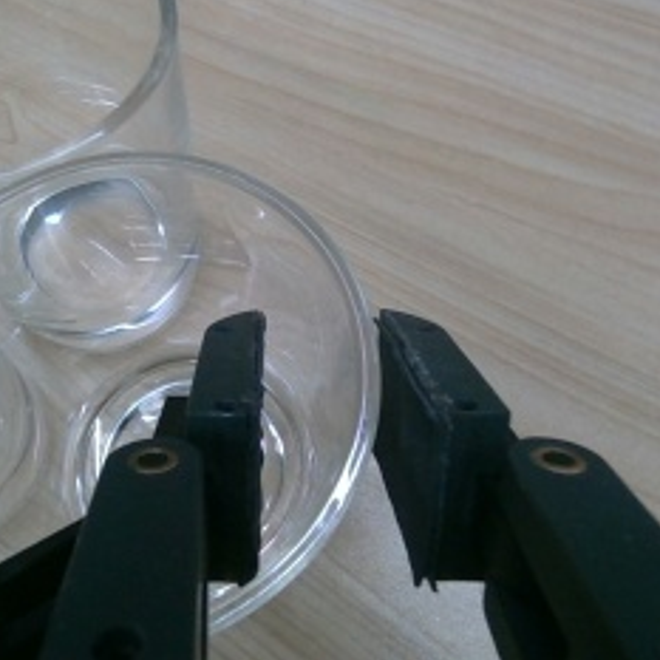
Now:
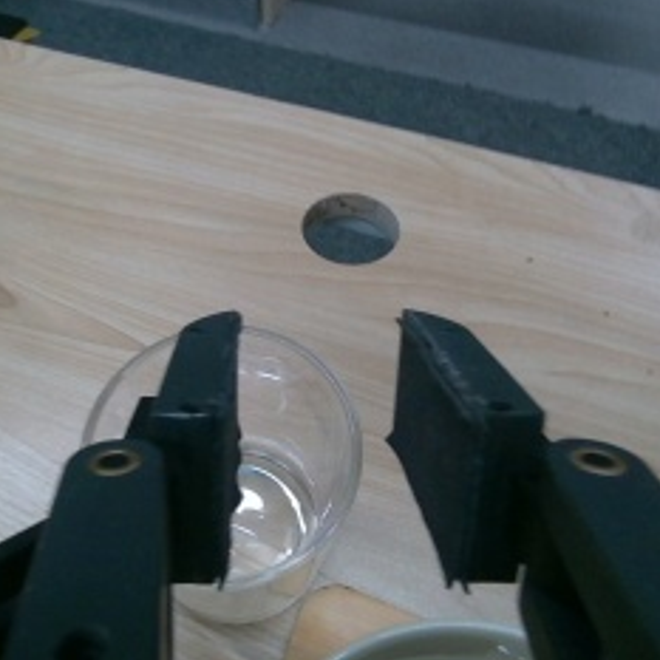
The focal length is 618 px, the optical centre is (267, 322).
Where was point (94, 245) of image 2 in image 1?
[375, 181]
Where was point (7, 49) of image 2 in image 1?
out of view
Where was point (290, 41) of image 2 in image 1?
out of view
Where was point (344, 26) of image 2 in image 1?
out of view
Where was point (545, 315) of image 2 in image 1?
out of view
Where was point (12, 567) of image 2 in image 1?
on the gripper
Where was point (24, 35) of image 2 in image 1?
out of view
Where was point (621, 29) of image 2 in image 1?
out of view
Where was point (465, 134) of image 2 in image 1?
out of view
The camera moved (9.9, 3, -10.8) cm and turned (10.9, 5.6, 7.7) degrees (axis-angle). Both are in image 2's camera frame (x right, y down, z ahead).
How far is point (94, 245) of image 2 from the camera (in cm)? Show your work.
Same point in image 1: (375, 181)
Lens distortion: small
Without the rotation = (375, 181) rotated by (-10.9, -5.6, -7.7) degrees = (300, 293)
Parallax in x = 300 - 94 = 206 px
Pixels from centre = 300 - 267 = 33 px
Depth = (focal length · move right - pixels from centre · move ahead) / parallax = (618 · 9.9 - 33 · (-10.8)) / 206 = (6118.2 - (-356.4)) / 206 = 6474.6 / 206 = 31.4 cm
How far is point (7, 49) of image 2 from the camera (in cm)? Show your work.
Same point in image 1: out of view, so can't triangulate
Estimated depth ≈ 41.6 cm
